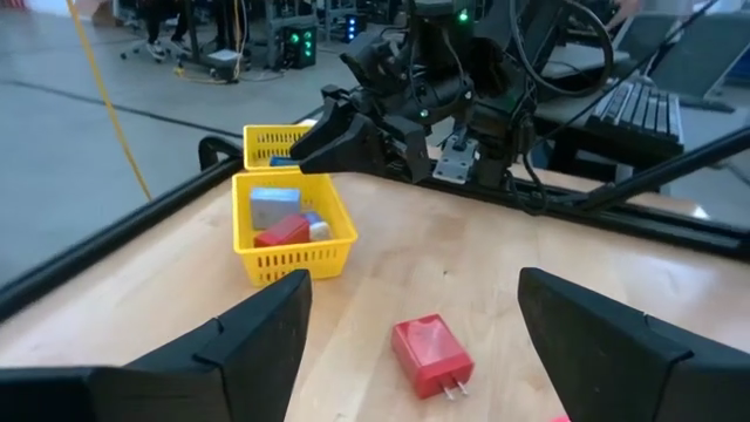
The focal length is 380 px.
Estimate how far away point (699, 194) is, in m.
2.657
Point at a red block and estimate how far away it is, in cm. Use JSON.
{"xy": [290, 230], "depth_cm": 38.4}
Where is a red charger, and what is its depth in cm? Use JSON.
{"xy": [436, 361], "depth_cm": 29.1}
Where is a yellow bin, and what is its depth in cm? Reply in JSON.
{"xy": [319, 257], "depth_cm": 36.4}
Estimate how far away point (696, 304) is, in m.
0.419
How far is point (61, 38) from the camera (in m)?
4.798
